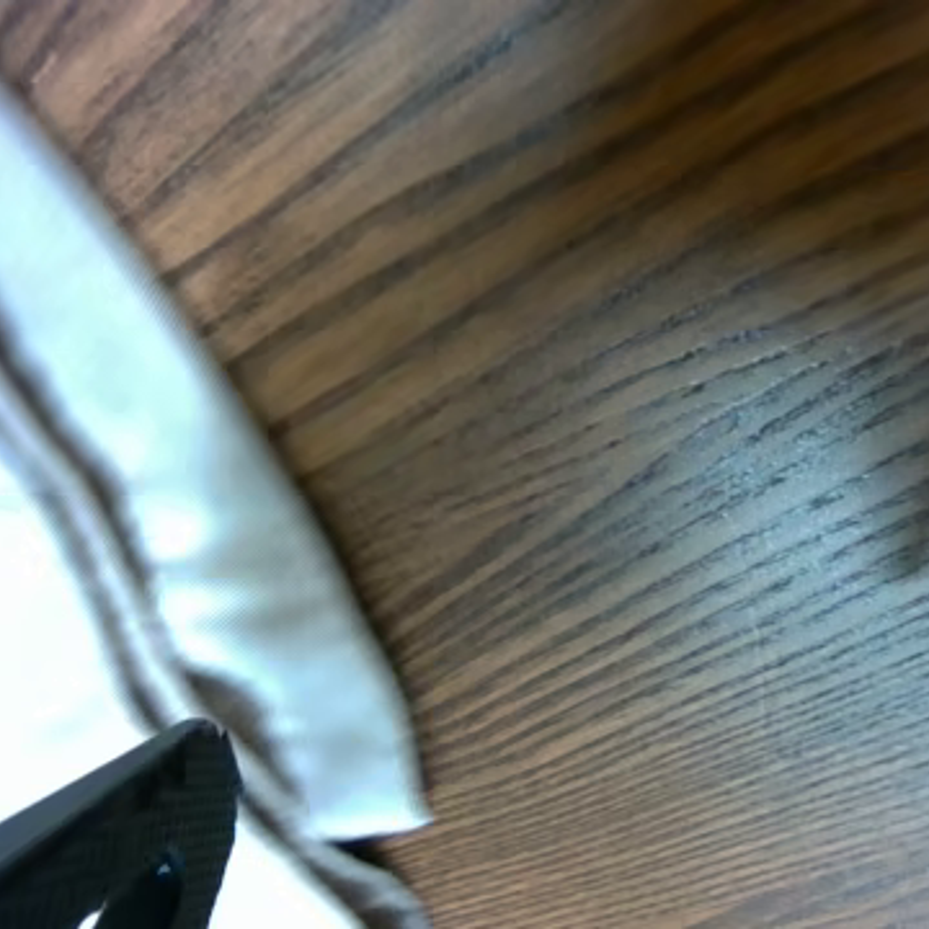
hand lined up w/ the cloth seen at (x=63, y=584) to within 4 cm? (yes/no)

no

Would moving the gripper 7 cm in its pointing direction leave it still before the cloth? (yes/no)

no

